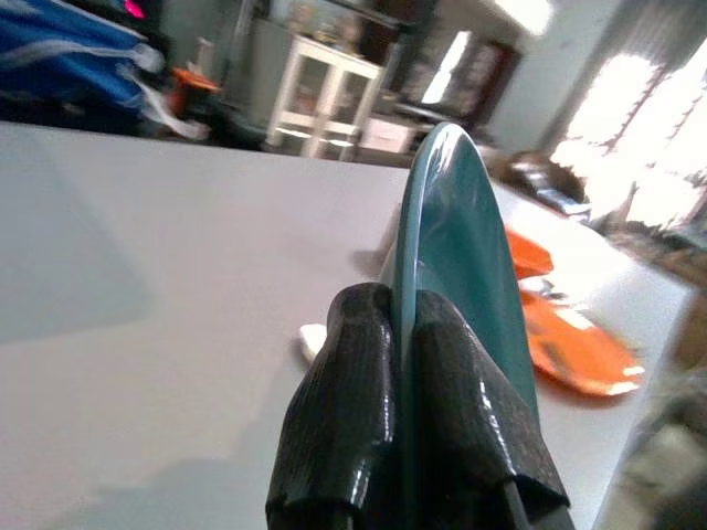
How far into the scene is the teal plate @ column 458, row 260, counting from the camera? Tell me briefly. Not visible? Then just say 'unknown'. 193 millimetres from the camera.
Camera distance of the surface at column 591, row 466? Tell me briefly. Approximately 355 millimetres.
